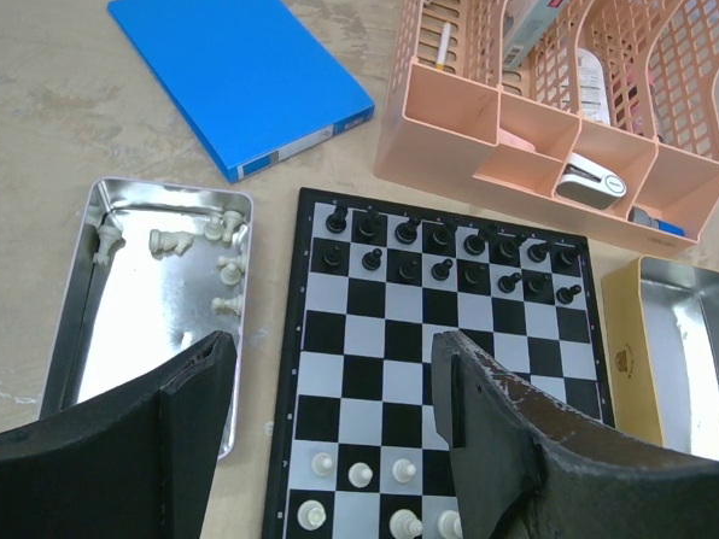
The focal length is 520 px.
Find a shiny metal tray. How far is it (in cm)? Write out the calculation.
Position in the image: (138, 322)
Opposite edges: (66, 290), (242, 328)
Span in the image = sqrt((242 - 66)^2 + (328 - 290)^2) = 180 px
True span ≈ 12.2 cm
Distance from the camera = focal length * true span / span in the image = 520 * 12.2 / 180 = 35.2 cm
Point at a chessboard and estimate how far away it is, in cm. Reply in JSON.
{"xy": [415, 364], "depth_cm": 40.4}
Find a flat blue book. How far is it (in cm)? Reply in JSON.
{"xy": [240, 63], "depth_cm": 48.6}
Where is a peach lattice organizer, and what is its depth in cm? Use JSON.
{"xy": [572, 93], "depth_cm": 49.0}
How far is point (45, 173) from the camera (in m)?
0.408
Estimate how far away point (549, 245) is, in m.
0.471
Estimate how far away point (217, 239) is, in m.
0.414
